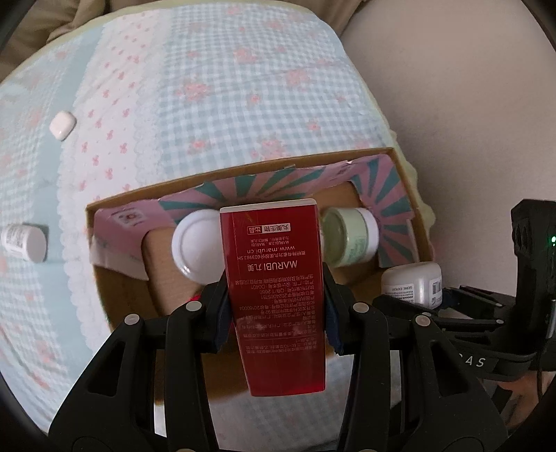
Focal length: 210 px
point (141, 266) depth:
18.7cm.
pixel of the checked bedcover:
(209, 87)
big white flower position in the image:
Big white flower not visible.
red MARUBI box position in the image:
(275, 278)
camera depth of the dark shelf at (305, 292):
No dark shelf in this image.
